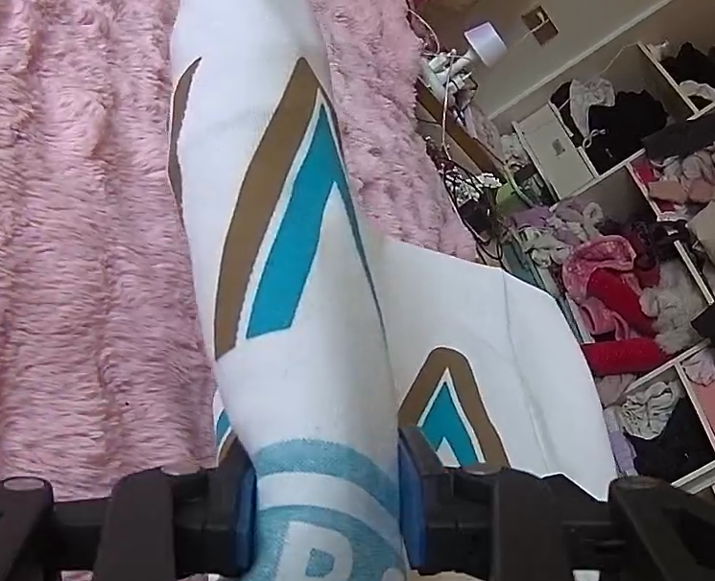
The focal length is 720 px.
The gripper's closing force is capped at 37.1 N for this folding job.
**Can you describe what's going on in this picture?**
A gripper holds a white cloth with brown and teal designs over a fluffy pink blanket, with shelves full of jumbled clothes off to the right.

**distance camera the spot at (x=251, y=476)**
4.3in

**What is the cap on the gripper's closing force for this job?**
The closing force is capped at 37.1 N.

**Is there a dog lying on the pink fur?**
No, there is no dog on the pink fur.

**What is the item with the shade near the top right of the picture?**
A white lamp

